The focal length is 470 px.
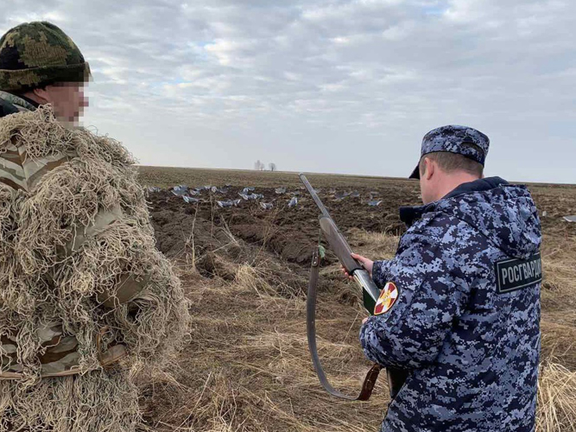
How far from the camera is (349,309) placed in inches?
251

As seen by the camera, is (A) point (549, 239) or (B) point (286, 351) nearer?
(B) point (286, 351)

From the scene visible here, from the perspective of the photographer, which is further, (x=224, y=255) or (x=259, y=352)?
(x=224, y=255)

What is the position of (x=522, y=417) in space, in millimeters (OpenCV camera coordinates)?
(904, 777, 1829)

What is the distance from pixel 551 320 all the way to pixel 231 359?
427 centimetres

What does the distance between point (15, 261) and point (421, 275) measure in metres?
1.43

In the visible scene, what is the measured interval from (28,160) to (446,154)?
1557 millimetres

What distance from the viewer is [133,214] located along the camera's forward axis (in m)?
1.89

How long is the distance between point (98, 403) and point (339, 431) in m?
1.98

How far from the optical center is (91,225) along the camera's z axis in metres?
1.65

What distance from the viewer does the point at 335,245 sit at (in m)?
2.64

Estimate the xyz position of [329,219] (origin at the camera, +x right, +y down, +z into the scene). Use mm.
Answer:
(256, 25, 2907)

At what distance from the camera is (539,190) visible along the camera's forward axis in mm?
44955

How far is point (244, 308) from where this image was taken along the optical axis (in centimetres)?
604

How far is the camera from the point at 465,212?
165 centimetres

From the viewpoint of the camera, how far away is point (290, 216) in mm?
13883

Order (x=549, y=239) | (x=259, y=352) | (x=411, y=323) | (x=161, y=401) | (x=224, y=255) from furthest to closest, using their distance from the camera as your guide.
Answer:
(x=549, y=239), (x=224, y=255), (x=259, y=352), (x=161, y=401), (x=411, y=323)

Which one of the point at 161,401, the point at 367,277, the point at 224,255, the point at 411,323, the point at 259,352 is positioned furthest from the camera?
the point at 224,255

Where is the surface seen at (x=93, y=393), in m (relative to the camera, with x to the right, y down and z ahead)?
(-0.77, 0.70, 1.83)

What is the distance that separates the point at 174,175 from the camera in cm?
5138

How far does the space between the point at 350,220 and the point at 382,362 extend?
12.2m

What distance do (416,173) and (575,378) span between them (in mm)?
2719

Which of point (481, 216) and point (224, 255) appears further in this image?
point (224, 255)
